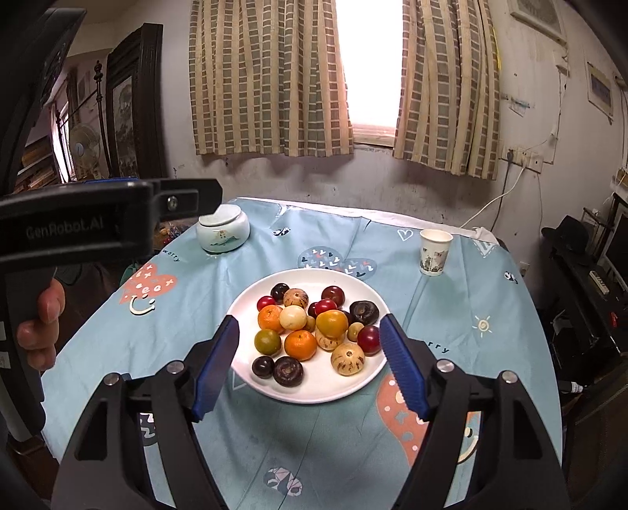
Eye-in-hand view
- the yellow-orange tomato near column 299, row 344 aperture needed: 4.5 centimeters
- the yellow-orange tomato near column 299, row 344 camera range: 31.1 centimeters
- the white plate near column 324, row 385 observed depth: 28.9 centimeters
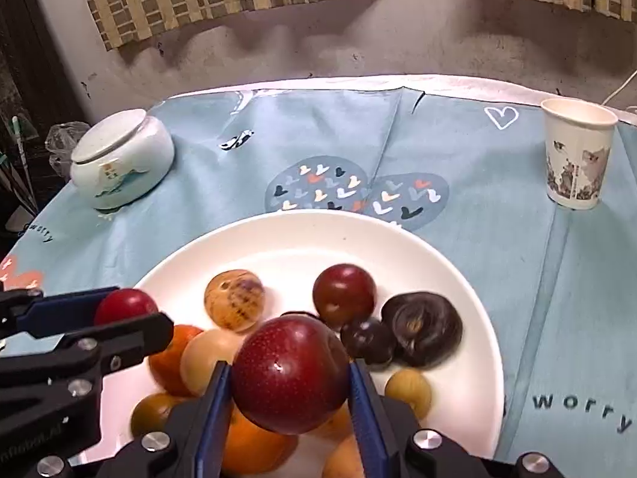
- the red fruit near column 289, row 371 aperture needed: 3.7 centimeters
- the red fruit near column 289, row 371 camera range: 10.1 centimeters
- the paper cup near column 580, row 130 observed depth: 20.1 centimeters
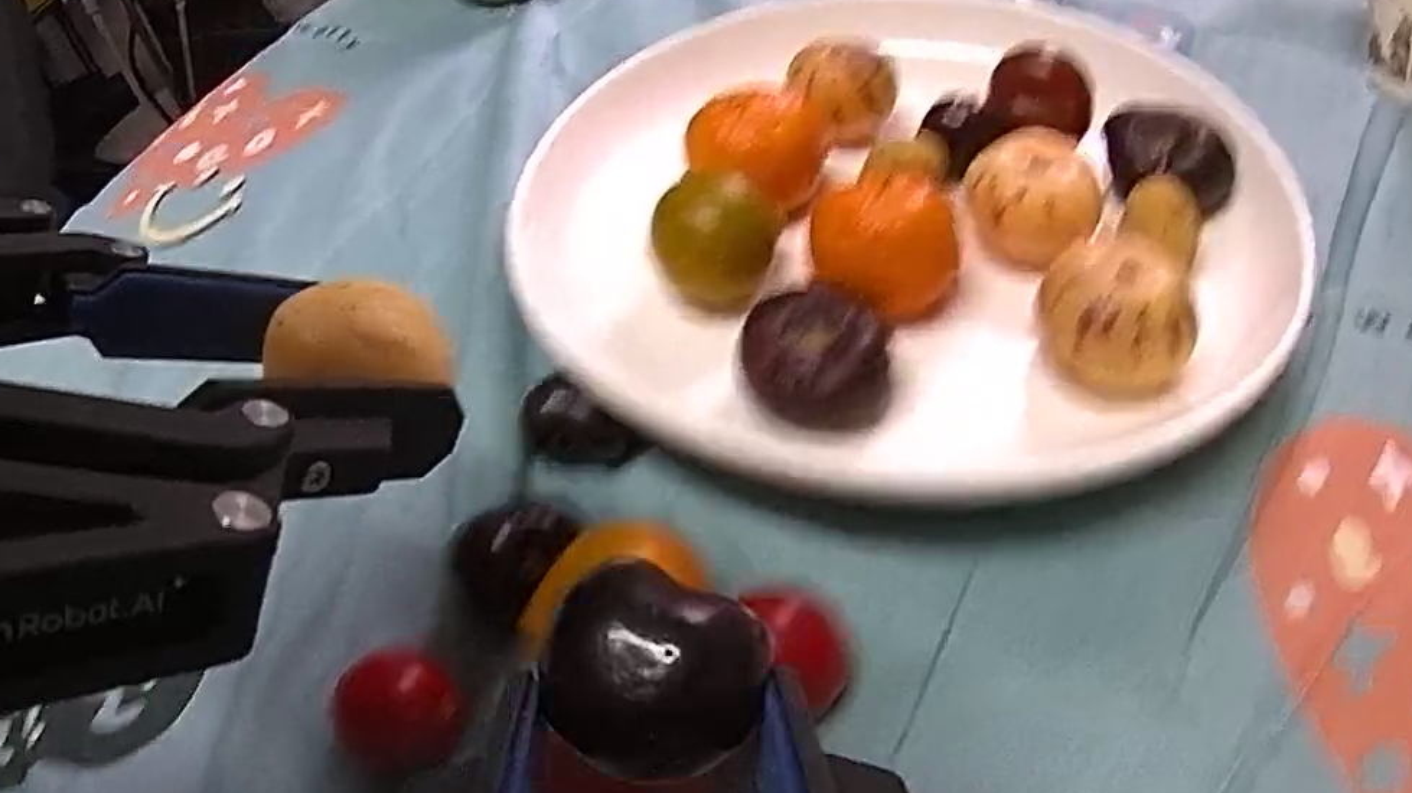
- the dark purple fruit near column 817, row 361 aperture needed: 3.8 centimeters
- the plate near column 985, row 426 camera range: 22.2 centimeters
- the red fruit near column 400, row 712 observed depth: 19.2 centimeters
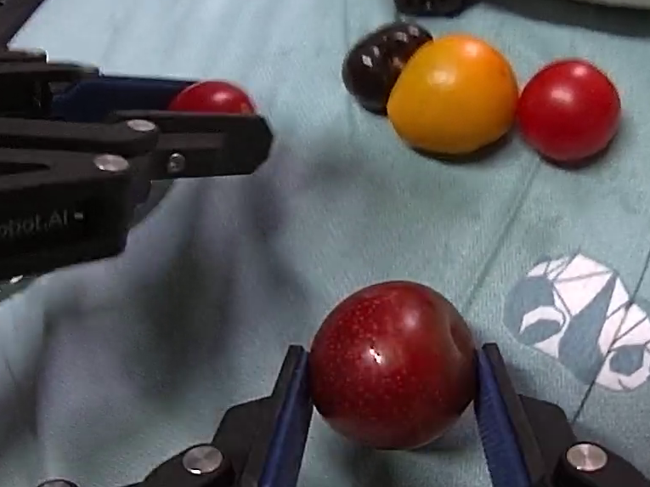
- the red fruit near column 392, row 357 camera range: 10.3 centimeters
